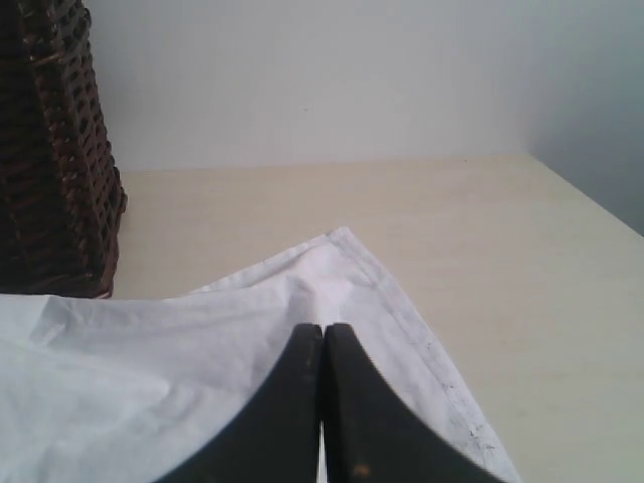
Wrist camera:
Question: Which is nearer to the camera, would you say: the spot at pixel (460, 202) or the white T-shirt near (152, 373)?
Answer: white T-shirt near (152, 373)

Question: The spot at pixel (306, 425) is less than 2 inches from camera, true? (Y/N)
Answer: N

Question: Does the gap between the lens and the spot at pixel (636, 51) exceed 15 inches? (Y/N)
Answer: Y

